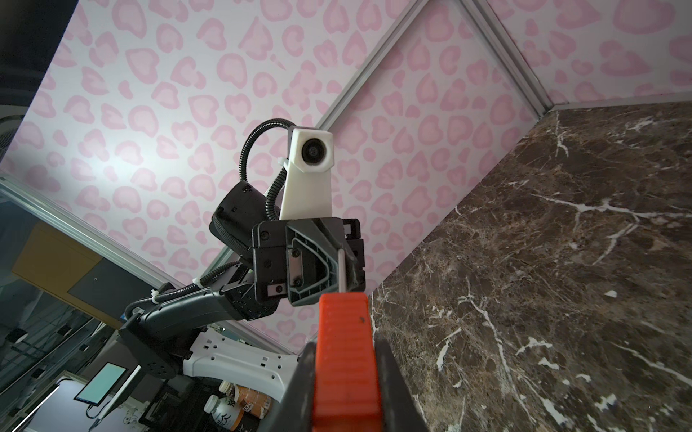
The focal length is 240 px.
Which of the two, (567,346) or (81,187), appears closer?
(567,346)

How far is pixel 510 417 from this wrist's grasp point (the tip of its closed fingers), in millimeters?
344

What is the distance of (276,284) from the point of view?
20.8cm

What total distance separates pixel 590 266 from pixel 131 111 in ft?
3.091

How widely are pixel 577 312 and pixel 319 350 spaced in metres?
0.391

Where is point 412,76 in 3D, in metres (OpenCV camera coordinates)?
(0.170, -0.330, 0.605)

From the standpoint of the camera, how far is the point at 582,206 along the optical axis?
1.266ft

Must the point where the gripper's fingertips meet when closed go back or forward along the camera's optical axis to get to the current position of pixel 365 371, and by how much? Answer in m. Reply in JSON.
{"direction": "back", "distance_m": 0.019}

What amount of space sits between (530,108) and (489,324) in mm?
556

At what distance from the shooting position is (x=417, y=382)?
1.395 feet

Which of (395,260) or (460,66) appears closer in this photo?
(460,66)

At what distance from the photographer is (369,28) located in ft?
1.860

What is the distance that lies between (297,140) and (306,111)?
46.8 cm

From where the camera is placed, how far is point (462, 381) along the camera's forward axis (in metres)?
0.369

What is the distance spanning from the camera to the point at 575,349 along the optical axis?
291 millimetres

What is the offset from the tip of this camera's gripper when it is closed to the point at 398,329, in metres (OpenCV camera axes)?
(0.122, 0.185, 0.443)

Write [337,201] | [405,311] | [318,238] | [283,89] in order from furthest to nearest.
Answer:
[337,201] > [283,89] > [405,311] > [318,238]

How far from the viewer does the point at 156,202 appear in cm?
65.2

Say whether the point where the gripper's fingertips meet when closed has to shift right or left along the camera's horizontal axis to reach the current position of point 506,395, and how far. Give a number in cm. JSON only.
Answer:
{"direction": "right", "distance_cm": 21.3}

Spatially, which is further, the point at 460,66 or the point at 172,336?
the point at 460,66

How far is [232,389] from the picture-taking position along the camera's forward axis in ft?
2.372

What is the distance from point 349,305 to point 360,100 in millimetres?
605

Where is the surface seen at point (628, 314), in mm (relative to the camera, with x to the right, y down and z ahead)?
(323, 103, 274)

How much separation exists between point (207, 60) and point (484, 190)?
2.371 feet

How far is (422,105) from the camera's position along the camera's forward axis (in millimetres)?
628

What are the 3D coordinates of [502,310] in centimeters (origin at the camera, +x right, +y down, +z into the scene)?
(25.3, 13.9, 38.5)

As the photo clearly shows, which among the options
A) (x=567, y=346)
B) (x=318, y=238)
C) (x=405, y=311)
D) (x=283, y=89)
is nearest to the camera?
(x=318, y=238)
